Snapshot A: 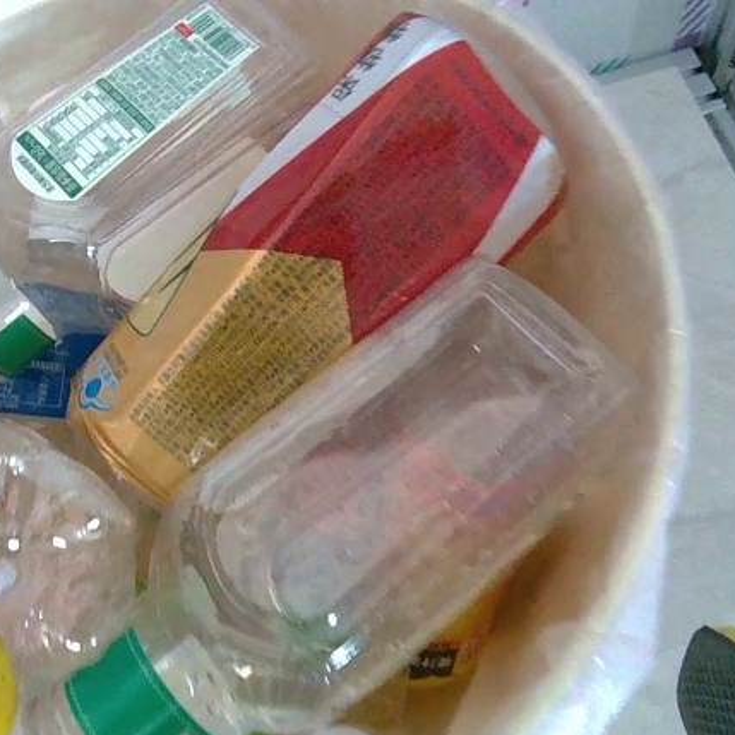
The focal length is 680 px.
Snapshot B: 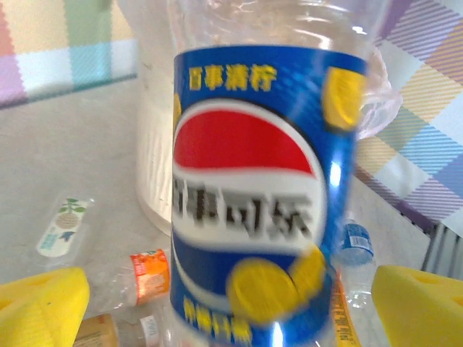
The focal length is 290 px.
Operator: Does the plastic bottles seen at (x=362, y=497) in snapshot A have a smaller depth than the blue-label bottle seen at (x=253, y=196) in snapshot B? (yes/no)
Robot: No.
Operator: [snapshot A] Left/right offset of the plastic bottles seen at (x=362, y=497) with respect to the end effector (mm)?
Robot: Right by 4 mm.
